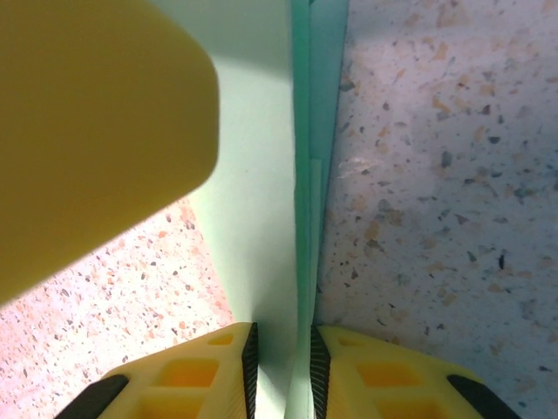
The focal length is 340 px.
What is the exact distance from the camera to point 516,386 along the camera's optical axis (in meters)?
0.072

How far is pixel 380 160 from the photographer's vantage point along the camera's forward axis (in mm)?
75

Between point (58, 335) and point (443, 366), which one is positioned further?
point (58, 335)

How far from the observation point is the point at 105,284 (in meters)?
0.133

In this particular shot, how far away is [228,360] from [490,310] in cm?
5.5

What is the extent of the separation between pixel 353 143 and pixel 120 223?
0.058 meters

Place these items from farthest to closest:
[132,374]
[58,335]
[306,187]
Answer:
1. [58,335]
2. [306,187]
3. [132,374]

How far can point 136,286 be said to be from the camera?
4.89 inches

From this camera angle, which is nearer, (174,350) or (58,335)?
(174,350)

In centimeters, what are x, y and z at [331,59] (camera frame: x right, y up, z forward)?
(1.1, 3.4, 7.5)

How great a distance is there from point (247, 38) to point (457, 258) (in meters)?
0.069

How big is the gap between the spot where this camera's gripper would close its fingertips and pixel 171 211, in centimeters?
5.2

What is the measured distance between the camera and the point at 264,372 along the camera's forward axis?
0.100 meters

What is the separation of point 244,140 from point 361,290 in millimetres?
48

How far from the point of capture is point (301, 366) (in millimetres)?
97

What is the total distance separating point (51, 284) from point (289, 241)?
4.99 inches

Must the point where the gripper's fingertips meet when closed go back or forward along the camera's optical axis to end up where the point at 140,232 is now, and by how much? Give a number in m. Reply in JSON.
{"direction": "forward", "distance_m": 0.024}

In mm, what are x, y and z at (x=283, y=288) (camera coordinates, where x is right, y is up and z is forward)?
(1, -20, 90)

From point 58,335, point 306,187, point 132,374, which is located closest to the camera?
point 132,374

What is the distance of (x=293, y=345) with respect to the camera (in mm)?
94

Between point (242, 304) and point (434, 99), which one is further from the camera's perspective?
point (242, 304)

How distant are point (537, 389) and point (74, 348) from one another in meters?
0.172

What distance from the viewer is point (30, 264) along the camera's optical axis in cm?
2.6

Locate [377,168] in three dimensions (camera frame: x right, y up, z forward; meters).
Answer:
(0.022, 0.010, 0.076)

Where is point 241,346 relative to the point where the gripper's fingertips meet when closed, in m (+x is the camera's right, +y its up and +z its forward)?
(-0.010, 0.006, -0.019)

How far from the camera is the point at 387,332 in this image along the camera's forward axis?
83mm

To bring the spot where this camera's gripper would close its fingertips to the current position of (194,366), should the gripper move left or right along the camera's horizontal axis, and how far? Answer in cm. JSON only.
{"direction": "left", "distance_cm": 1.9}
